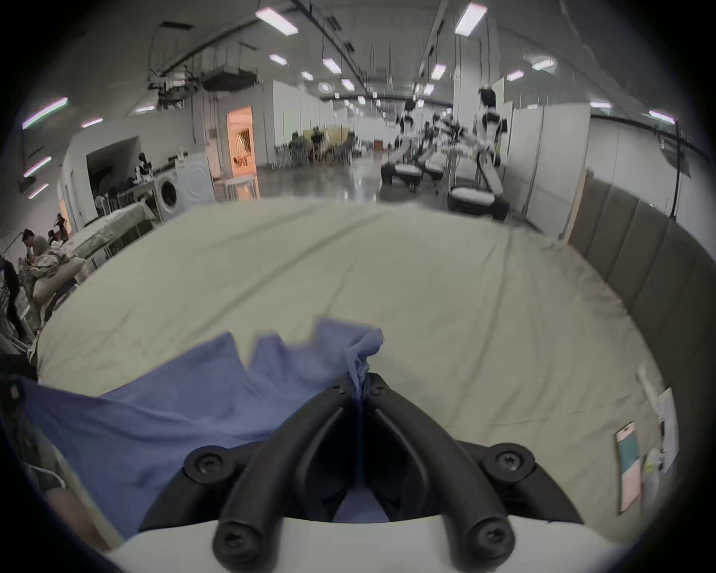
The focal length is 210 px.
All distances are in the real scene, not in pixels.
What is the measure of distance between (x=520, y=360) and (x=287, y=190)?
157.89 inches

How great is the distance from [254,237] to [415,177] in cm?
343.2

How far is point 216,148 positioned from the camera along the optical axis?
534.4 cm

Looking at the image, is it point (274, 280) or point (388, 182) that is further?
point (388, 182)

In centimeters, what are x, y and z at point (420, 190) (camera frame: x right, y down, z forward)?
(103.7, -160.4, 320.5)

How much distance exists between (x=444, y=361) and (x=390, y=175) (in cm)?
365.2

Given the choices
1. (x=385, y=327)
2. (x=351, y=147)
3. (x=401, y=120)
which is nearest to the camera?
(x=385, y=327)

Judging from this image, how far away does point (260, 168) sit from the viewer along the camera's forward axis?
6.097 meters

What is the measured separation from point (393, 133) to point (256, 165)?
4.817 meters

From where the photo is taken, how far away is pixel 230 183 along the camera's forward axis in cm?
162.2

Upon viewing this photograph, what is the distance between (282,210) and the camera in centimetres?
69.4

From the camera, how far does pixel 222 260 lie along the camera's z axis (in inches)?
16.61

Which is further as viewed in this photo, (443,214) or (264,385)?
(443,214)

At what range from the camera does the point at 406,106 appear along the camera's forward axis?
2.651 m

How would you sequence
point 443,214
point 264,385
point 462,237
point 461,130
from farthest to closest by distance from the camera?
point 461,130, point 443,214, point 462,237, point 264,385

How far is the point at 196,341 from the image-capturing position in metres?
0.244

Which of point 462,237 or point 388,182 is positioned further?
point 388,182

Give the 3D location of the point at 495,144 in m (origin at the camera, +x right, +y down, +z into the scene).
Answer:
(1.372, -1.416, 1.511)

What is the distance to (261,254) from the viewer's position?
0.439m

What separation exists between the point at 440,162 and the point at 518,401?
5.366 m

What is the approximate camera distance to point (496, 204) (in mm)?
1843

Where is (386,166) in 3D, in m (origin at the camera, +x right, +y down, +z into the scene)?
(0.498, -2.071, 3.275)

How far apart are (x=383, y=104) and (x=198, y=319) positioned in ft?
26.624
